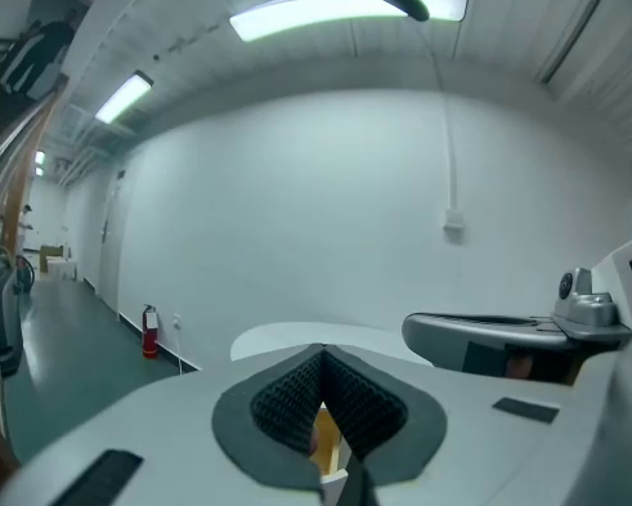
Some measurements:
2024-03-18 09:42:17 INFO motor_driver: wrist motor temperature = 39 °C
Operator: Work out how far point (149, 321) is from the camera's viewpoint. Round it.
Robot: 1.2 metres.
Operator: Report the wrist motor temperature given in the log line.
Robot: 39 °C
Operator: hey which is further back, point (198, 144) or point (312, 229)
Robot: Point (198, 144).
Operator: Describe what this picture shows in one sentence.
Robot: A wide-angle view looks past a pale surface with dark ridged gripper pads toward a white-walled indoor space, with a corridor with a green floor on the left and lit ceiling lights above.
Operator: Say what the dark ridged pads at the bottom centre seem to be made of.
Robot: Rubber or soft plastic
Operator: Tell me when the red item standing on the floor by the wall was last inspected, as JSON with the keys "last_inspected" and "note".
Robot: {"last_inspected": null, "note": "The photo doesn't show when it was last inspected."}
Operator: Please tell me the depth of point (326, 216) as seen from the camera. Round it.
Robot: 1.0 metres.
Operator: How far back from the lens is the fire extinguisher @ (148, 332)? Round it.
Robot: 1.2 metres.
